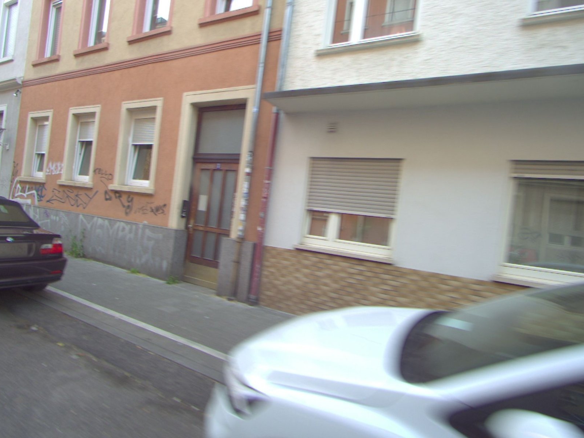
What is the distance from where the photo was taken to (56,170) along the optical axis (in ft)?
31.3

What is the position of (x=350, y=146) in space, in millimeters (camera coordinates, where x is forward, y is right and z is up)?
(5501, 874, 1044)

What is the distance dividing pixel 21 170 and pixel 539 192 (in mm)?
12701

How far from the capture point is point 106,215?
27.3 ft

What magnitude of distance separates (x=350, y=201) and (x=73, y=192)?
740cm

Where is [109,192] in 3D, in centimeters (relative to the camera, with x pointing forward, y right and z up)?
(831, -428, 59)

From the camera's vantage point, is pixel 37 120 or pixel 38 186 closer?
pixel 38 186

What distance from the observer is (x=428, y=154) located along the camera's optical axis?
16.3ft

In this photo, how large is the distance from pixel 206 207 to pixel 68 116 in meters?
5.36

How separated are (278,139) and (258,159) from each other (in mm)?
470

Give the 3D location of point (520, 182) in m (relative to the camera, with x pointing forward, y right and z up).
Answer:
(4.72, 2.92, 0.44)

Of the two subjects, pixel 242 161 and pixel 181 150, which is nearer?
pixel 242 161

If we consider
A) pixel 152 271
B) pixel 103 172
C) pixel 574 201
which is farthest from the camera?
pixel 103 172

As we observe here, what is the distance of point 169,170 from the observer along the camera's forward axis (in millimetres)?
7393

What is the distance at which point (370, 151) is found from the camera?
17.5ft

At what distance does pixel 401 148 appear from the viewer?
5148mm

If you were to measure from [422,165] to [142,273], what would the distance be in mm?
5755

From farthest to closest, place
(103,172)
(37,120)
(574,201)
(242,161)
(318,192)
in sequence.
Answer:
1. (37,120)
2. (103,172)
3. (242,161)
4. (318,192)
5. (574,201)

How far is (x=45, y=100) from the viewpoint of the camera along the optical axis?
10082 mm

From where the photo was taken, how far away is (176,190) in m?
7.27

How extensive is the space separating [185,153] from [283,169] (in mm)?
2381

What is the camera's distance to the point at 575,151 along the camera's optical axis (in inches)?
166

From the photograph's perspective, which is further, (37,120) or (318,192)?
(37,120)
